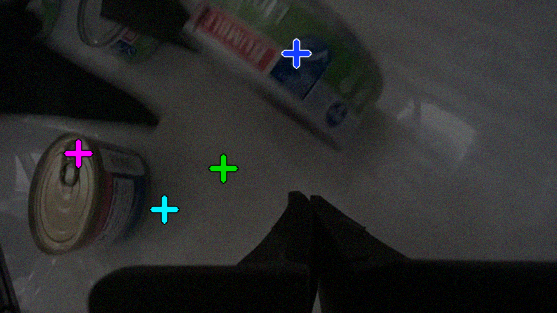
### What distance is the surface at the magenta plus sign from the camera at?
19.4cm

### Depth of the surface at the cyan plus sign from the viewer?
21.3cm

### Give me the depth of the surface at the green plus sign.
19.3cm

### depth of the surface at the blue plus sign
10.4cm

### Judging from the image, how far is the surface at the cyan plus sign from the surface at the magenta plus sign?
7.0cm

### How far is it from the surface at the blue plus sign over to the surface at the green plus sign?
11.0cm

